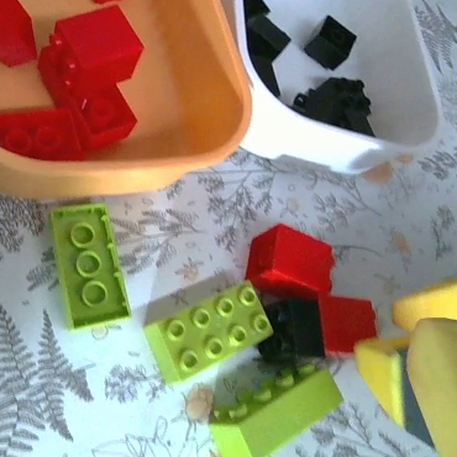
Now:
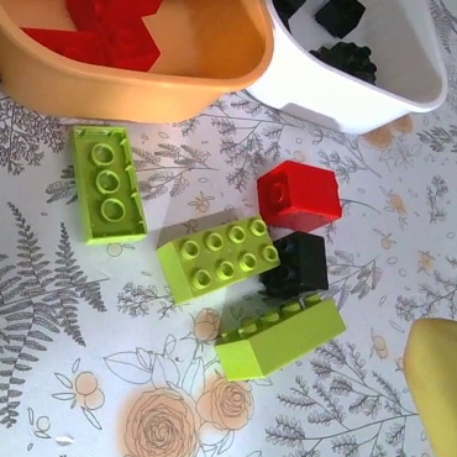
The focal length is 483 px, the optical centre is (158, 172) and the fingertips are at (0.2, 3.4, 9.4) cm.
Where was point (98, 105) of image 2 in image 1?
[74, 187]
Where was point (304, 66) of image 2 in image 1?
[288, 120]
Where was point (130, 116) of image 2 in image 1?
[110, 190]
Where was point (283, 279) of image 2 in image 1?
[277, 350]
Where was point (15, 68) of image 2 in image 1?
out of view
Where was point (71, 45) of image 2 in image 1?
[43, 125]
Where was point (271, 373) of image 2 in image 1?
out of view
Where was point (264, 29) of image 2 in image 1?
[242, 89]
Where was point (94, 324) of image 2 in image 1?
[81, 415]
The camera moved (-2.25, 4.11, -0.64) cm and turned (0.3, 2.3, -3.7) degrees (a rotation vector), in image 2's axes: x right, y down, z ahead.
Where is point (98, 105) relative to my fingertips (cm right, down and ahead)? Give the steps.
Match in image 1: (74, 187)
Lens distortion: small
Without the rotation = (74, 187) rotated by (-0.3, -2.3, 3.7) degrees = (53, 184)
Disparity in y = 184 - 105 = 79 px
Pixels from centre = 184 - 172 = 12 px
Depth = (focal length * move down - pixels from centre * move ahead) / disparity = (483 * 4.11 - 12 * (-0.64)) / 79 = (1985.13 - (-7.68)) / 79 = 1992.81 / 79 = 25.2 cm
Right of the camera = (x - centre x) * depth / focal length = (98 - 158) * 25.2 / 483 = -3.1 cm
Down from the camera = (y - centre y) * depth / focal length = (105 - 172) * 25.2 / 483 = -3.5 cm
Offset = (right, down, depth) - fingertips = (-3.1, -3.5, 25.2) - (0.2, 3.4, 9.4) = (-3.3, -6.9, 15.8) cm
Between the fingers? no
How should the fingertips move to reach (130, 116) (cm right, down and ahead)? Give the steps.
Match in image 1: (110, 190)
Lens distortion: small
Without the rotation = (110, 190) rotated by (-0.3, -2.3, 3.7) degrees = (89, 189)
Disparity in y = 189 - 116 = 73 px
Pixels from centre = 189 - 172 = 17 px
Depth = (focal length * move down - pixels from centre * move ahead) / disparity = (483 * 4.11 - 17 * (-0.64)) / 73 = (1985.13 - (-10.88)) / 73 = 1996.01 / 73 = 27.3 cm
Right of the camera = (x - centre x) * depth / focal length = (130 - 158) * 27.3 / 483 = -1.6 cm
Down from the camera = (y - centre y) * depth / focal length = (116 - 172) * 27.3 / 483 = -3.2 cm
Offset = (right, down, depth) - fingertips = (-1.6, -3.2, 27.3) - (0.2, 3.4, 9.4) = (-1.8, -6.6, 17.9) cm
Between the fingers? no
